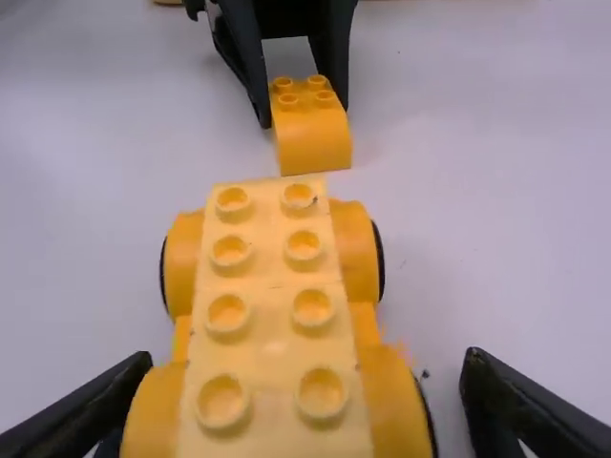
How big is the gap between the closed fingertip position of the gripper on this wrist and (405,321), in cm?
3.9

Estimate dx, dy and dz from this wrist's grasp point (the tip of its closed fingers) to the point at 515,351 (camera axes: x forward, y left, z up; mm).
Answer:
(16, -61, 0)

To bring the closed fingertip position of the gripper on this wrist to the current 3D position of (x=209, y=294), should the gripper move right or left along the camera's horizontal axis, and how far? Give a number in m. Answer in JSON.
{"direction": "left", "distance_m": 0.020}

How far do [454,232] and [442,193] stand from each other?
0.89 inches

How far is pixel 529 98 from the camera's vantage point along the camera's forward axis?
0.212m

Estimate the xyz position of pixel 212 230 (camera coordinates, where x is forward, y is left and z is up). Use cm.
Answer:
(9.0, 2.3, 0.1)

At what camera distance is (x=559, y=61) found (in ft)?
0.801

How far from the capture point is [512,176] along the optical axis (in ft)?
0.541

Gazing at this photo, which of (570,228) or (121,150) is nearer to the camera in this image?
(570,228)

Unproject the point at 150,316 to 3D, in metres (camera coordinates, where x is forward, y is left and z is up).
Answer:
(0.121, 0.051, -0.027)

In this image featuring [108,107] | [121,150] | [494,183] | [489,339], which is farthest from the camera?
[108,107]

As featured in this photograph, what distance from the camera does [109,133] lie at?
7.66 inches

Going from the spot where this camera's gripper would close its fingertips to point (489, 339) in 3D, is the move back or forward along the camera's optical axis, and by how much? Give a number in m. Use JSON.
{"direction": "forward", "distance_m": 0.018}

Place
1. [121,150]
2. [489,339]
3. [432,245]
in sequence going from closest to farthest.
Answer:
[489,339]
[432,245]
[121,150]

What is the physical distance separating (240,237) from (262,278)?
0.011 metres

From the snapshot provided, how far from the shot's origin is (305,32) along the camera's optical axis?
0.222 metres

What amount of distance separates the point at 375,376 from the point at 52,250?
0.131 meters

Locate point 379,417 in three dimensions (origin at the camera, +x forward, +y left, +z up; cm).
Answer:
(6.6, -1.3, -3.3)

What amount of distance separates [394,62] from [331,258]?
208 mm

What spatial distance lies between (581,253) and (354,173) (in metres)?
0.092

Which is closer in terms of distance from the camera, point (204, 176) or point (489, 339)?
point (489, 339)

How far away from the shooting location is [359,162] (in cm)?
17.3

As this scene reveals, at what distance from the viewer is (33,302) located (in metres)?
0.125

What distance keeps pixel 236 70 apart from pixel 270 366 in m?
0.171

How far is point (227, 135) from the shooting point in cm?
19.1

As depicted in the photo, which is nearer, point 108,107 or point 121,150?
point 121,150

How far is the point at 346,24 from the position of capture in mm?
169
